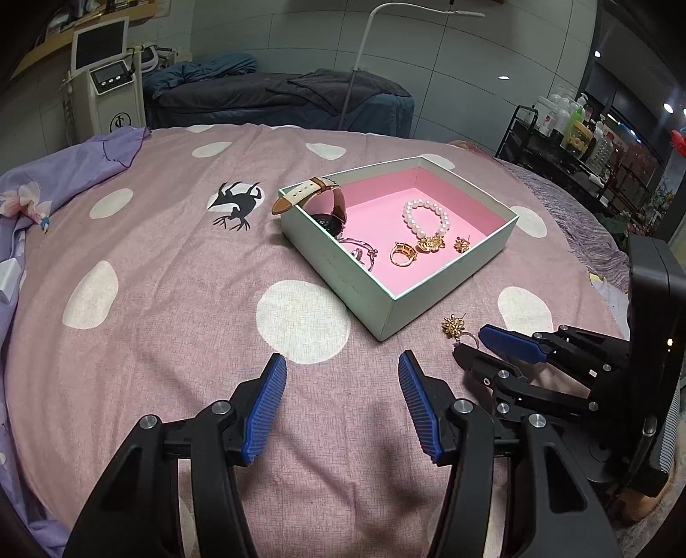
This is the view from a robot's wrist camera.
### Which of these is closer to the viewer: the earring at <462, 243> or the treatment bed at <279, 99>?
the earring

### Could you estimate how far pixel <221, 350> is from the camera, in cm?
approximately 15.6 centimeters

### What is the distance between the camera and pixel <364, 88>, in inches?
approximately 28.2 inches

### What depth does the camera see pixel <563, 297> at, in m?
approximately 0.217 meters

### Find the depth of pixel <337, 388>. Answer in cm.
approximately 15.4 centimeters

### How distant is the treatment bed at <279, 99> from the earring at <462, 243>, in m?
approximately 0.886 meters

